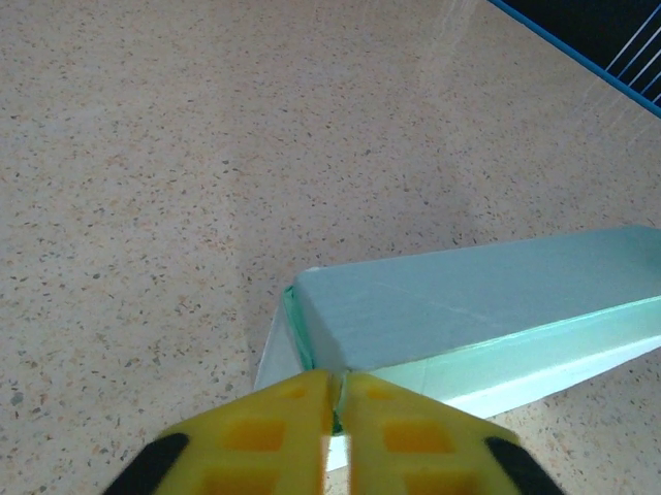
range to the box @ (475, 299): 10.9 cm.
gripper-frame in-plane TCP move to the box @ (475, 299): Right 3.8 cm, up 1.1 cm.
